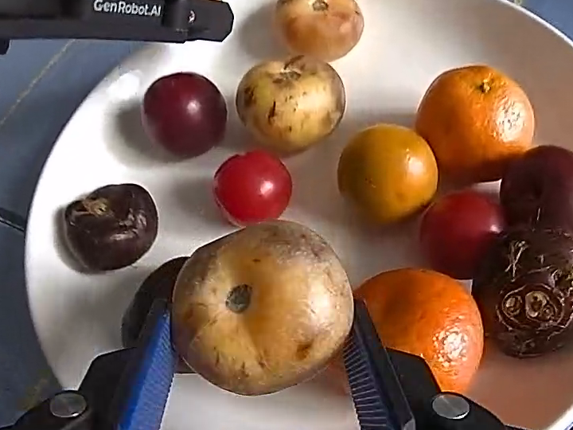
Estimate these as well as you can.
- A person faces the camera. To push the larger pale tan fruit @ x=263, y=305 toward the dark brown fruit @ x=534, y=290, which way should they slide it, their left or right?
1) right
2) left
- 2
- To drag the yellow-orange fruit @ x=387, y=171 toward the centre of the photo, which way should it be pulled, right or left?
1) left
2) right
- 1
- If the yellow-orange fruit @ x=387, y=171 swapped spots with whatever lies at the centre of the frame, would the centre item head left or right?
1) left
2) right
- 2
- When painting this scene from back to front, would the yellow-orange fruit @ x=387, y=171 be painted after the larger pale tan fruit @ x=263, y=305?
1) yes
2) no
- 2
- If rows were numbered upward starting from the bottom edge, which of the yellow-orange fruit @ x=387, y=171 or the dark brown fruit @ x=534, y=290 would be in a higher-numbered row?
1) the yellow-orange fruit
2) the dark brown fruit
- 1
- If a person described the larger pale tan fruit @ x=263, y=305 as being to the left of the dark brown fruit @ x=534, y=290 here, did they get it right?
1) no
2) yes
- 2
